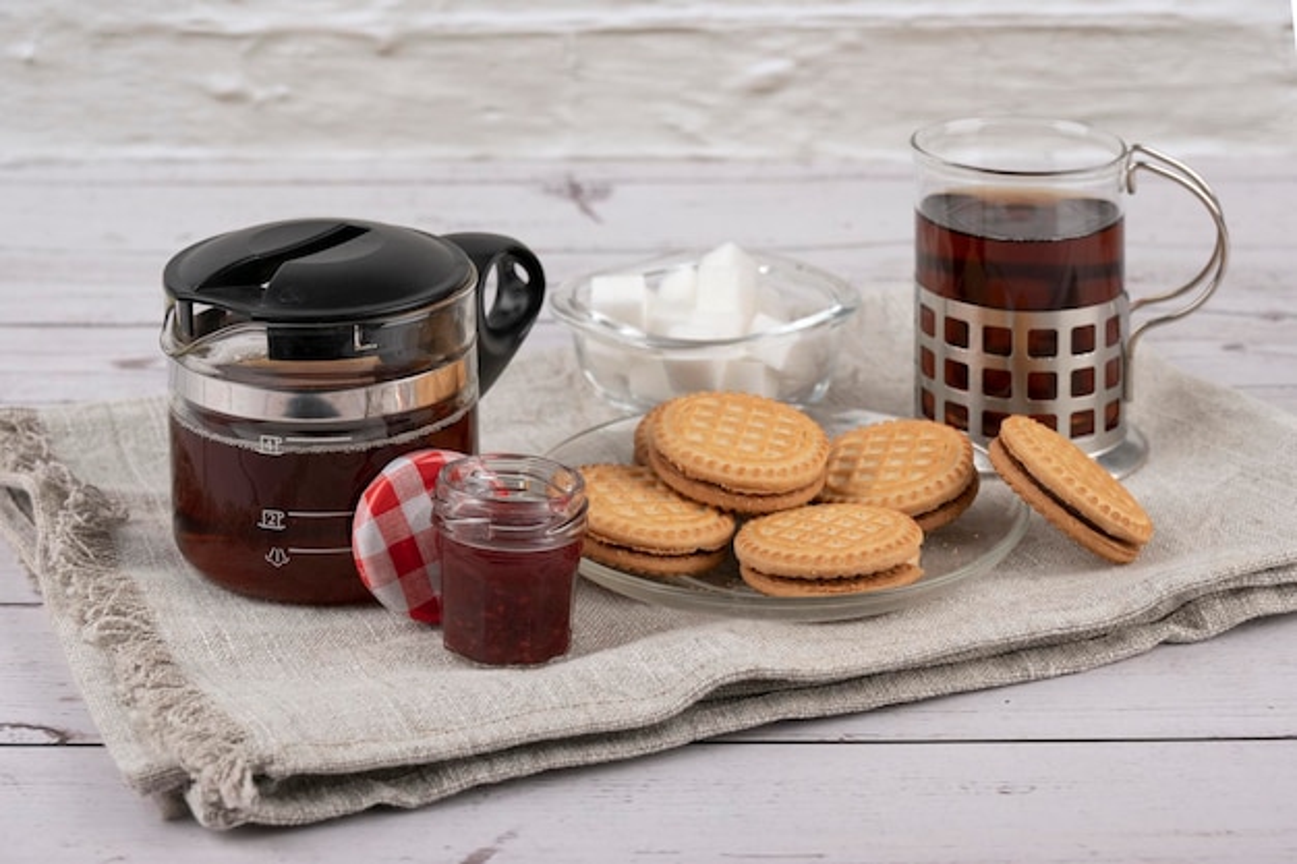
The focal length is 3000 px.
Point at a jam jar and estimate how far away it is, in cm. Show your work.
Position in the image: (508, 556)
Edge pixels: (506, 664), (510, 456)
Size in pixels = √((510 − 506)² + (664 − 456)²) = 208 px
Physical size ≈ 6.2 cm
Distance = focal length × physical size ÷ size in pixels = 3000 × 6.2 ÷ 208 = 89.4 cm
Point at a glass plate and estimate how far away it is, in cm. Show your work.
Position in the image: (742, 601)
Edge pixels: (585, 560), (1003, 556)
Size in pixels = √((1003 − 585)² + (560 − 556)²) = 418 px
Physical size ≈ 13.5 cm
Distance = focal length × physical size ÷ size in pixels = 3000 × 13.5 ÷ 418 = 96.9 cm
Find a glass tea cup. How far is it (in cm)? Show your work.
Position in the image: (1039, 280)
Edge pixels: (1022, 119), (1109, 471)
Size in pixels = √((1109 − 1022)² + (471 − 119)²) = 363 px
Physical size ≈ 12.8 cm
Distance = focal length × physical size ÷ size in pixels = 3000 × 12.8 ÷ 363 = 105.8 cm
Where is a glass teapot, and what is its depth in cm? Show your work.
Position in the image: (324, 382)
Edge pixels: (183, 552), (448, 237)
Size in pixels = √((448 − 183)² + (552 − 237)²) = 412 px
Physical size ≈ 12.7 cm
Distance = focal length × physical size ÷ size in pixels = 3000 × 12.7 ÷ 412 = 92.5 cm
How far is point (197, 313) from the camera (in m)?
0.927
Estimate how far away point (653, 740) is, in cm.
87.2
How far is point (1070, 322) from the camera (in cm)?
104.7
